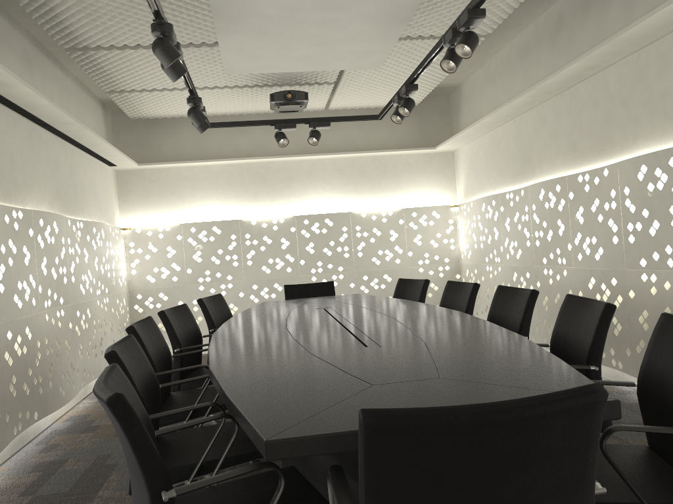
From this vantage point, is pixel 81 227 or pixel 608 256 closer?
pixel 608 256

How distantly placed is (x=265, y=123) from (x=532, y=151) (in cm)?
218

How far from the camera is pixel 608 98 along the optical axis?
3674 mm

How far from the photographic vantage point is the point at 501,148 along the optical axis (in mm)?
5336

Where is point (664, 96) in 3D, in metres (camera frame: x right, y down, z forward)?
(1.79, -0.85, 3.18)

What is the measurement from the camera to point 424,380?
151 cm

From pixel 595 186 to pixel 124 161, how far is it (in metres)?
4.18

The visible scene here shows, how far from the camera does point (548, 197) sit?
436 cm

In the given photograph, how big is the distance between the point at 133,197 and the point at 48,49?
80.7 inches

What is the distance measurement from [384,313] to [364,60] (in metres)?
1.58

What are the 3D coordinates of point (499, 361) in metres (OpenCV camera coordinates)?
(0.47, 0.31, 1.67)

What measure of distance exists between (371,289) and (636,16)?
3721 millimetres

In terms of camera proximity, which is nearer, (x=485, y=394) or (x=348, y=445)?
(x=348, y=445)

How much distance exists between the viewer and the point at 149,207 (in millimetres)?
6199

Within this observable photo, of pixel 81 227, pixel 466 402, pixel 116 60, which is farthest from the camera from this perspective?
pixel 81 227

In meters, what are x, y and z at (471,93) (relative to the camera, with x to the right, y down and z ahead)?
(1.38, -1.62, 5.95)

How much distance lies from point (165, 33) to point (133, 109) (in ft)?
10.6

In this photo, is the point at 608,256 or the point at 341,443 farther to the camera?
the point at 608,256

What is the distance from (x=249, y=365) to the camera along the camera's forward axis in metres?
1.90

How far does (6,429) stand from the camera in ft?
10.2

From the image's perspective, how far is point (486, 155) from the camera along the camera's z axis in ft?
18.7

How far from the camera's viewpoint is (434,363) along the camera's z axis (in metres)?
1.71

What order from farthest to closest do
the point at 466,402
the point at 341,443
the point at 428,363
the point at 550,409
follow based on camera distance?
the point at 428,363, the point at 466,402, the point at 341,443, the point at 550,409
